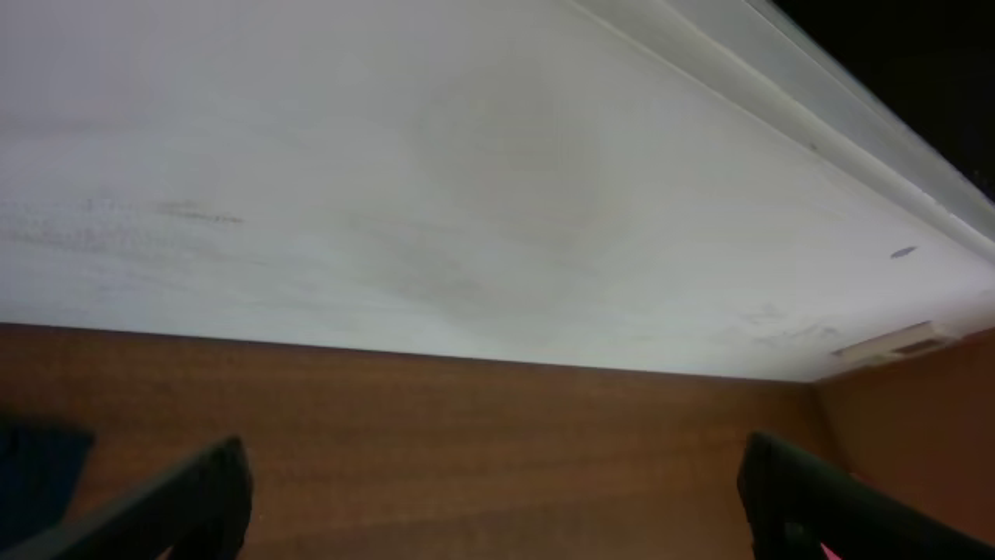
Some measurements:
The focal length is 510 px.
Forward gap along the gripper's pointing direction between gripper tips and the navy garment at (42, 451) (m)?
About 0.155 m.
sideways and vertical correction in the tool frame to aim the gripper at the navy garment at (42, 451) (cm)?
Move 27.5 cm to the left and 15.3 cm down.
